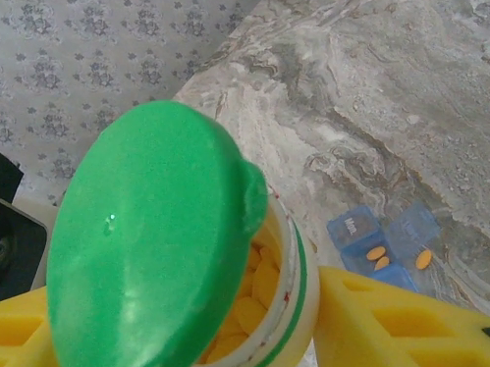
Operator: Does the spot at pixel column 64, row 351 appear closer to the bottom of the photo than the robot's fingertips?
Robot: Yes.
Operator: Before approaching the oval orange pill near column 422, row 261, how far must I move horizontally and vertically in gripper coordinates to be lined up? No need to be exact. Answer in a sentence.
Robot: The alignment correction needed for the oval orange pill near column 422, row 261 in the end effector's frame is 17 cm right and 14 cm down.
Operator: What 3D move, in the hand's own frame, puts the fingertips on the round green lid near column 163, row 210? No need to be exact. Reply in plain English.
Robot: 1 cm left, 4 cm up and 2 cm back to reach the round green lid near column 163, row 210.
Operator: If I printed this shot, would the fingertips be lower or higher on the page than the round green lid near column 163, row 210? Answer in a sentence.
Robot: In the shot, the fingertips appear lower than the round green lid near column 163, row 210.
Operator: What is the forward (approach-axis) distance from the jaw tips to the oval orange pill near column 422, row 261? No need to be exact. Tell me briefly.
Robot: Close to 16 cm.
